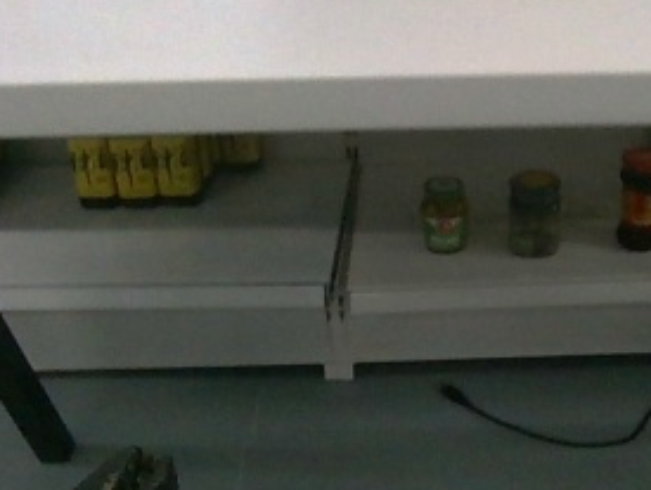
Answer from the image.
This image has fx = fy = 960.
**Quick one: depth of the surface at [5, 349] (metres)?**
~1.111 metres

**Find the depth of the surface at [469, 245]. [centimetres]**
~134.6 centimetres

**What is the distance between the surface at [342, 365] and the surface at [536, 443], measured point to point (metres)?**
~0.295 metres

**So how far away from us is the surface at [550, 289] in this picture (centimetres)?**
~125.0 centimetres

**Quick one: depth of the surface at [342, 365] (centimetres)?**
~135.1 centimetres

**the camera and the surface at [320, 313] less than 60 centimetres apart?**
no

